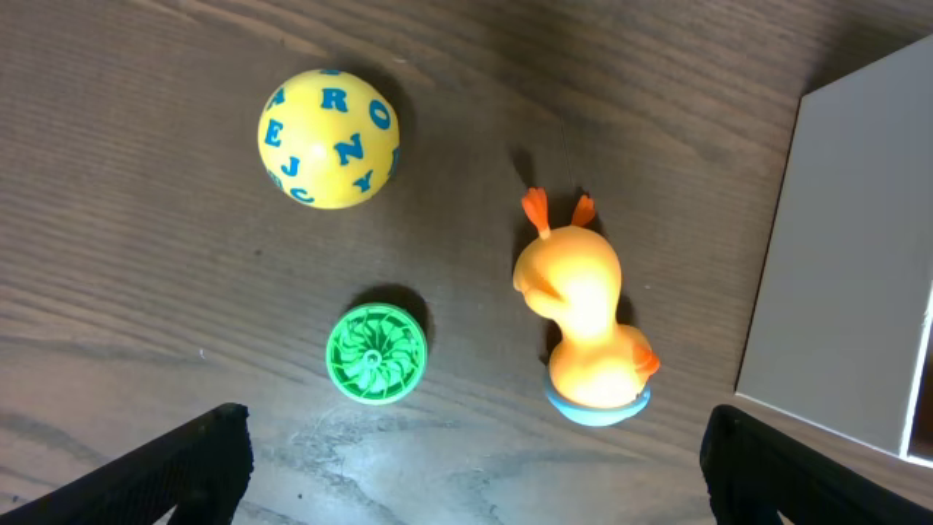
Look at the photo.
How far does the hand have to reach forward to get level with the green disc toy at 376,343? About 12.7 centimeters.
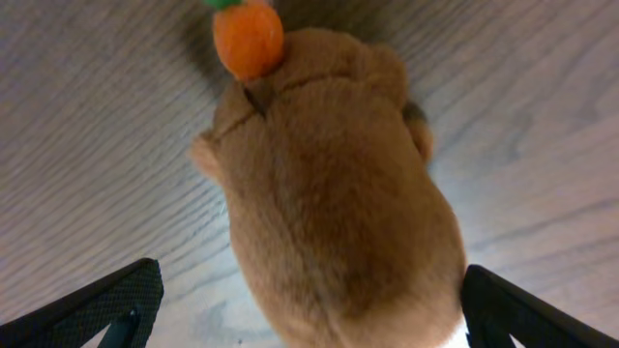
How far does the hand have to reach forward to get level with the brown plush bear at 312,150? About 1.1 centimeters.
